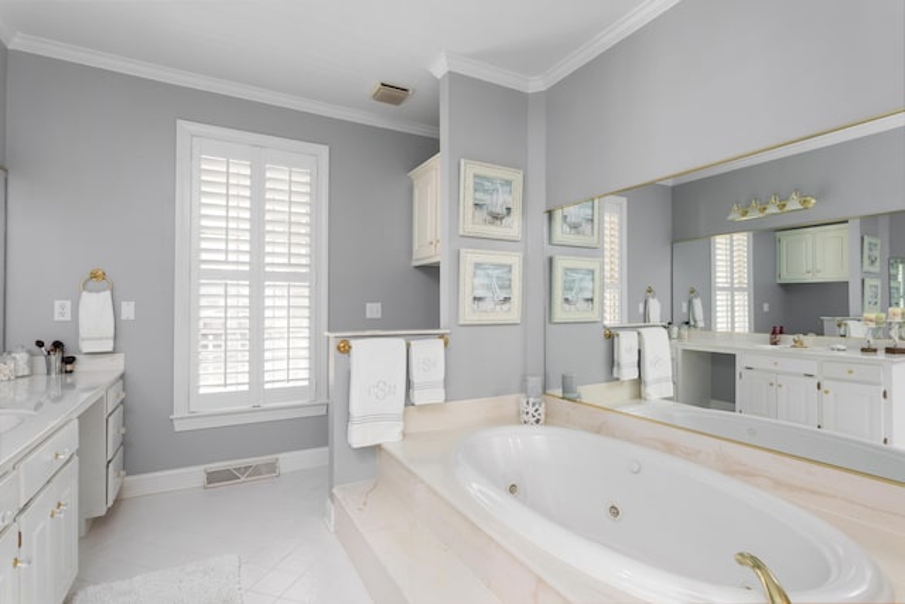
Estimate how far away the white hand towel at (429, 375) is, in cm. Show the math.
Endpoints: (427, 338), (426, 404)
Real size ≈ 37.1 cm
Apparent size = √((427 - 426)² + (404 - 338)²) = 66 px
Focal length ≈ 450 px
Distance = focal length × real size / apparent size = 450 × 37.1 / 66 = 253.0 cm
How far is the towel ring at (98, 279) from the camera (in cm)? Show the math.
Endpoints: (81, 284), (113, 284)
Real size ≈ 18.7 cm
Apparent size = 113 - 81 = 32 px
Distance = focal length × real size / apparent size = 450 × 18.7 / 32 = 263.0 cm
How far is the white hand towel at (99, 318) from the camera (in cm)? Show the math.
Endpoints: (96, 291), (97, 353)
Real size ≈ 35.1 cm
Apparent size = √((97 - 96)² + (353 - 291)²) = 62 px
Distance = focal length × real size / apparent size = 450 × 35.1 / 62 = 254.8 cm
